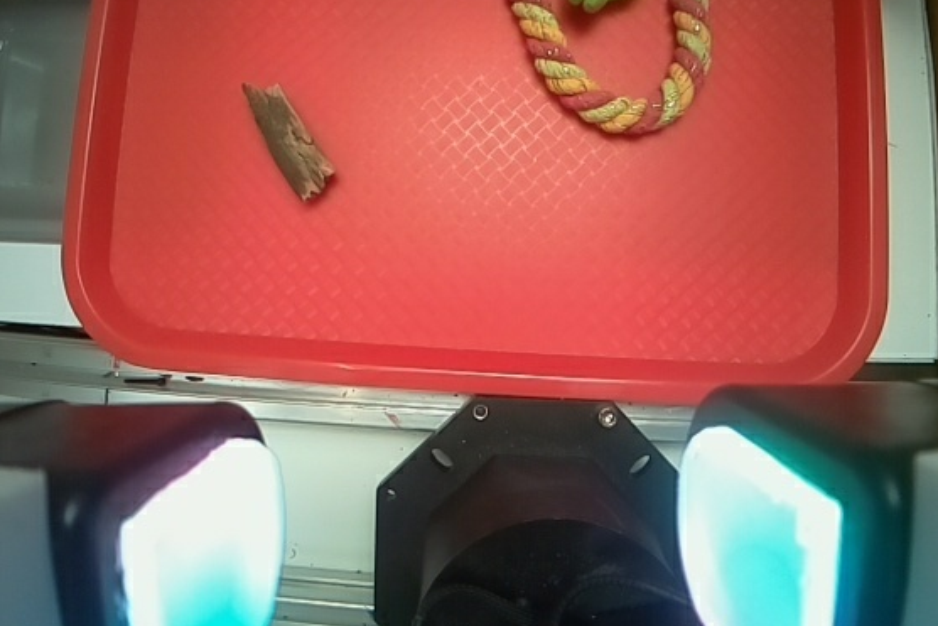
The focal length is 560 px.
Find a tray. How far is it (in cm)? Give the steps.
Location: (452, 316)
Edge pixels: (78, 115), (883, 115)
Size in the image = 883 - 78 = 805 px
True size ≈ 41.5 cm
Distance from the camera = focal length * true size / size in the image = 560 * 41.5 / 805 = 28.9 cm
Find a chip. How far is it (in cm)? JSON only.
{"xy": [285, 140], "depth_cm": 27.1}
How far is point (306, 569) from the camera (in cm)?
27.5
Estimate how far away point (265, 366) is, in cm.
27.1
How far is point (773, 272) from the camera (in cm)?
27.6
